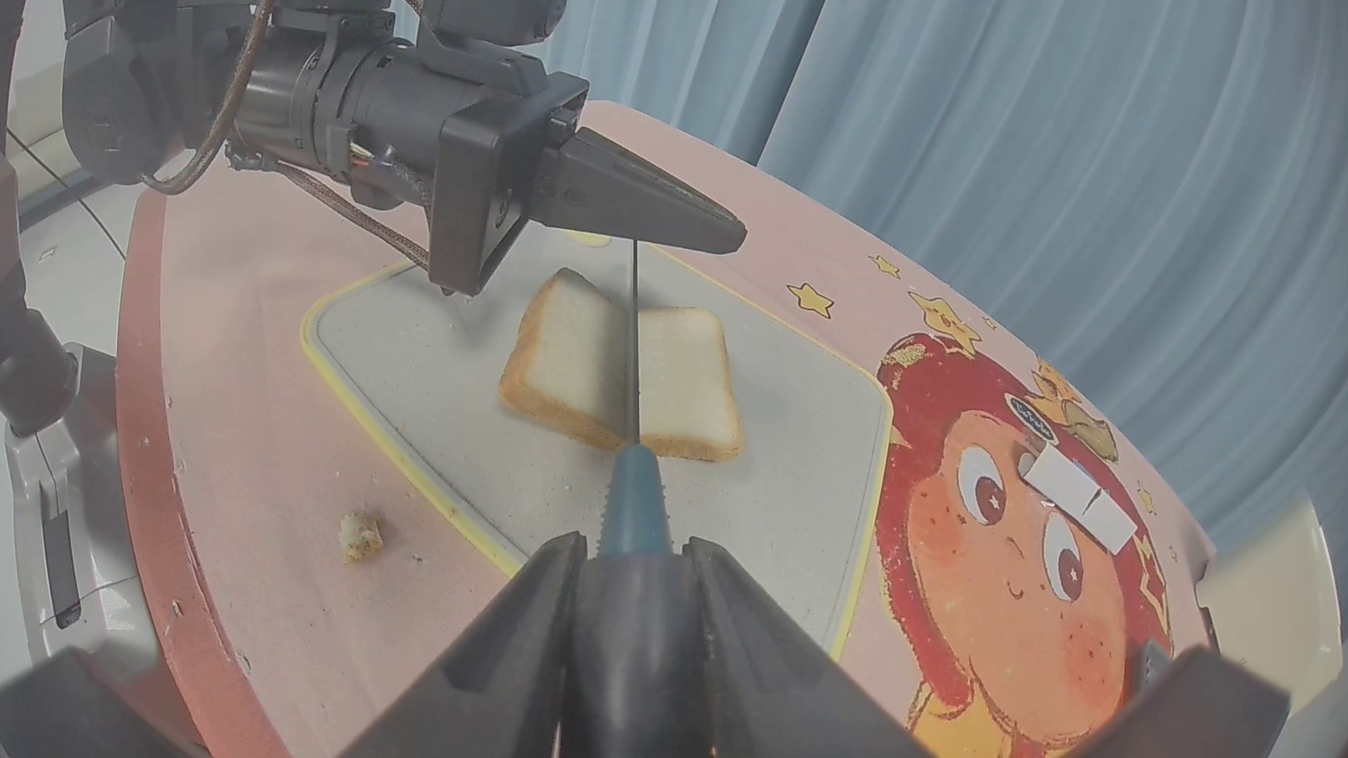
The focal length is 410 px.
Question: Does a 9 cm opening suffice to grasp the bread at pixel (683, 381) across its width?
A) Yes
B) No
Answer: A)

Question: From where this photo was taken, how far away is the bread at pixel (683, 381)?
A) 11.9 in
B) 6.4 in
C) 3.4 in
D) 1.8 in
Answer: B)

